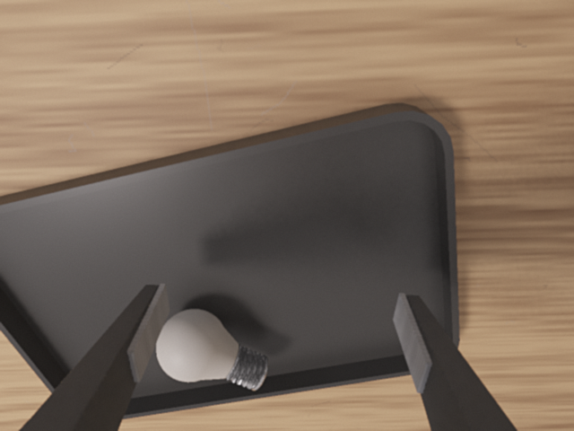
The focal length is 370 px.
From where the picture was taken, the surface at (481, 63) is about 10.9 centimeters away.
Going straight from the tray located at (245, 253) to the bulb located at (207, 351) covers 3.7 centimeters.
The range from the camera to the tray located at (245, 253) is 13.8 centimeters.
